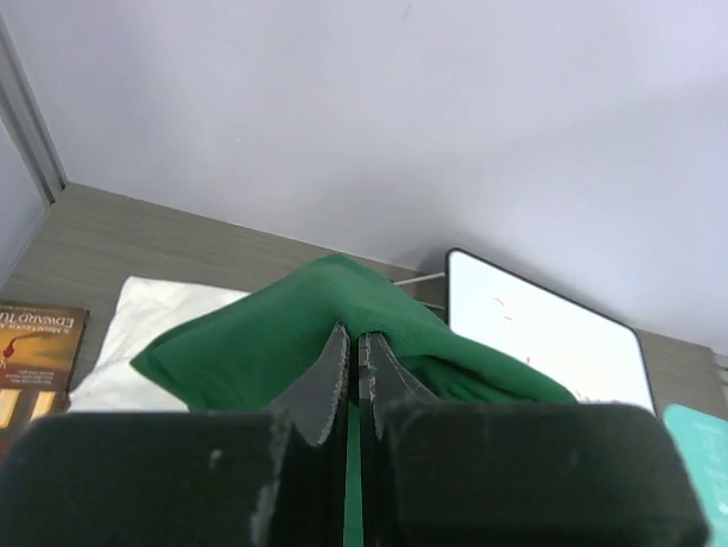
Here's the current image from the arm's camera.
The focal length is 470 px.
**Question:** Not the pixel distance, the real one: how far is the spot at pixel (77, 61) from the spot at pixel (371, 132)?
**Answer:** About 0.317 m.

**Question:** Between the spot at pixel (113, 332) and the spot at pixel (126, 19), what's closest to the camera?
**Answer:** The spot at pixel (126, 19).

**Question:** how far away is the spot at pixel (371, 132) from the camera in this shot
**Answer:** About 0.518 m.

